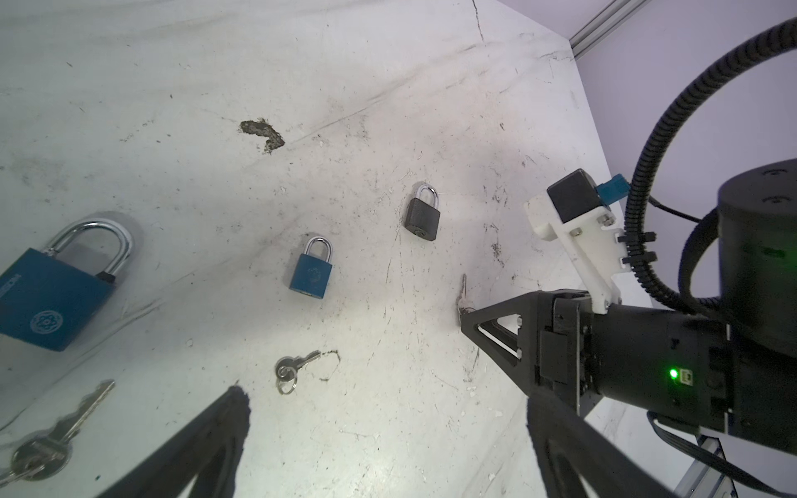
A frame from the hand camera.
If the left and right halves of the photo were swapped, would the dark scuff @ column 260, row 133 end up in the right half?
Yes.
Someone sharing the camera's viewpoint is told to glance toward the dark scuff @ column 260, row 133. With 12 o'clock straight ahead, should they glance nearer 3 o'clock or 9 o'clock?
9 o'clock.
